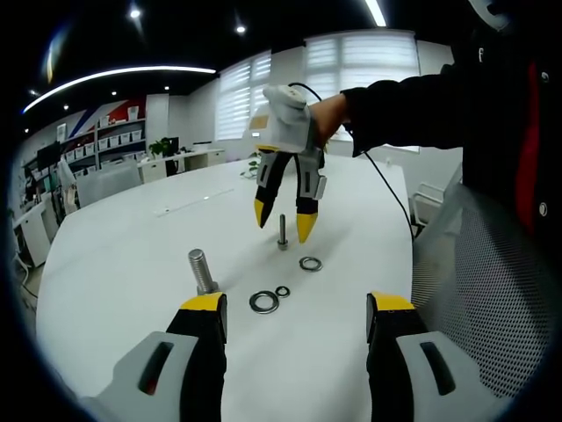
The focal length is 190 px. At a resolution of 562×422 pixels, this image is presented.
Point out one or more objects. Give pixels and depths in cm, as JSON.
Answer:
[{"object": "small bolt", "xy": [283, 234], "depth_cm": 30.4}, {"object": "small washer", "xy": [283, 292], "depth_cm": 22.3}, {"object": "large washer", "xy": [262, 302], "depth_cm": 20.5}, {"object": "large bolt", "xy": [201, 271], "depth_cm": 18.3}]

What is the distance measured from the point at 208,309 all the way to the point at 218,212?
0.404 meters

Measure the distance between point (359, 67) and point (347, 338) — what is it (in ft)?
9.941

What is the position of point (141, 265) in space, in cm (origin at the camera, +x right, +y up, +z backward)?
(-26.0, -8.7, -23.8)

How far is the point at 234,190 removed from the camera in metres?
0.641

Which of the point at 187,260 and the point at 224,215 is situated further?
the point at 224,215

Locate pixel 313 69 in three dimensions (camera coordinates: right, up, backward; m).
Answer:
(0.361, 2.348, -2.320)

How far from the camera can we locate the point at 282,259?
0.289 meters

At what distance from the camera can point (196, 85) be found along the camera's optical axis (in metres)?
4.167

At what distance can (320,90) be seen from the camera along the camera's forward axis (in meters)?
2.399

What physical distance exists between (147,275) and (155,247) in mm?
88

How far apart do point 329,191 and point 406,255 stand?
1.296 ft

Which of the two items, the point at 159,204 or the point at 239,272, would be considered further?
the point at 159,204

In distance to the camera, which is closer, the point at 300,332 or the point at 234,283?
the point at 300,332

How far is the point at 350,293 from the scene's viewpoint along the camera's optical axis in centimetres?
22.1

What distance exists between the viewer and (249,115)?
11.228 feet

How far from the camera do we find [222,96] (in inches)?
146.70

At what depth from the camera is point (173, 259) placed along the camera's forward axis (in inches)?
10.41
